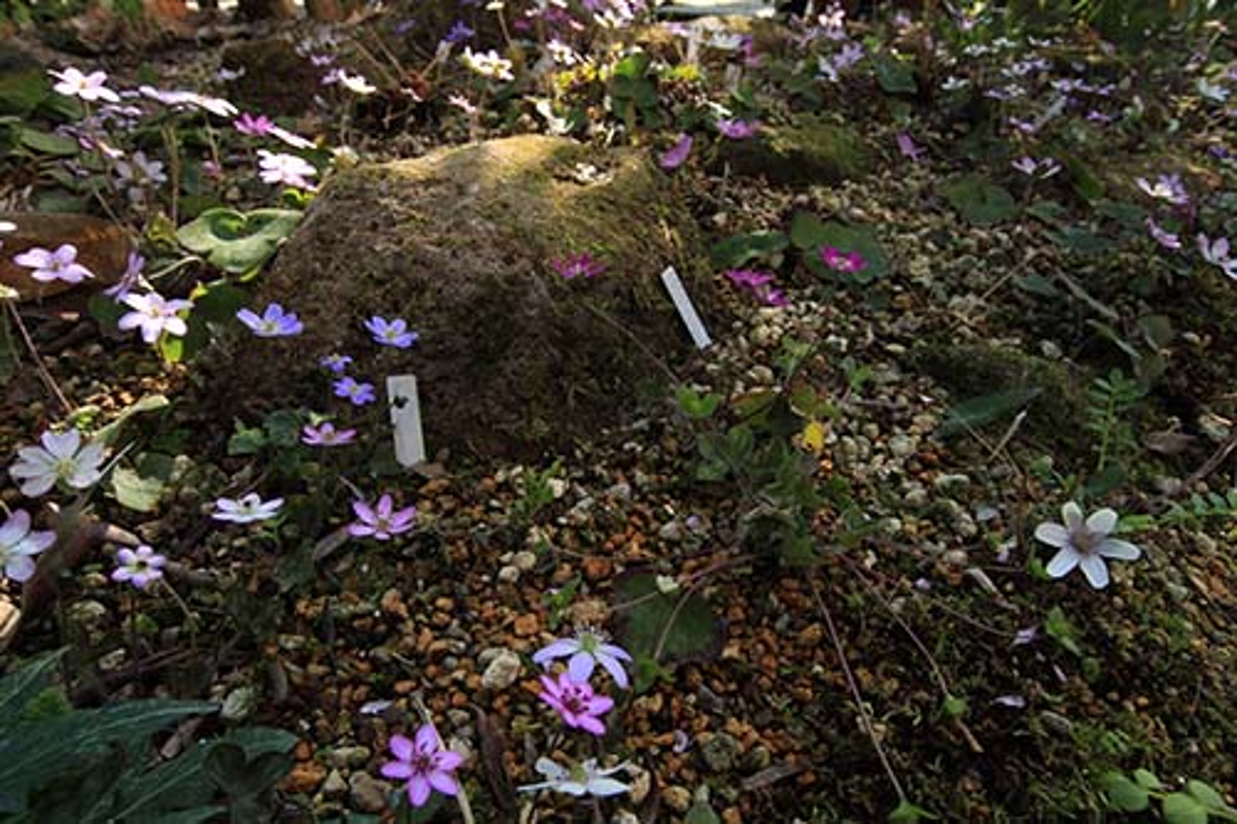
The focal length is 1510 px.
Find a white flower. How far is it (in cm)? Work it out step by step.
Position in the image: (577, 778)
Edge pixels: (520, 788), (629, 788)
Apparent span = 629 - 520 = 109 px
Real span ≈ 3.0 cm
Distance = focal length · real span / apparent span = 1510 · 3.0 / 109 = 41.6 cm
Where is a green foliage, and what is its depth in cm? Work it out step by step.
Position in the image: (238, 236)
Edge pixels: (181, 243), (295, 226)
Apparent span = √((295 - 181)² + (243 - 226)²) = 115 px
Real span ≈ 4.7 cm
Distance = focal length · real span / apparent span = 1510 · 4.7 / 115 = 61.7 cm
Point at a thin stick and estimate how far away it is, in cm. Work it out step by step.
Position in the image: (857, 691)
Edge pixels: (810, 580), (901, 800)
Apparent span = √((901 - 810)² + (800 - 580)²) = 238 px
Real span ≈ 7.6 cm
Distance = focal length · real span / apparent span = 1510 · 7.6 / 238 = 48.2 cm
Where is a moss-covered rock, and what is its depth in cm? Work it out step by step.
Position in the image: (488, 290)
Edge pixels: (261, 305), (706, 270)
Apparent span = √((706 - 261)² + (305 - 270)²) = 446 px
Real span ≈ 17.2 cm
Distance = focal length · real span / apparent span = 1510 · 17.2 / 446 = 58.2 cm
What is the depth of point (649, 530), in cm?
53.2
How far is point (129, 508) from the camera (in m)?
0.526
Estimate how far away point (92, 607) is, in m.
0.492
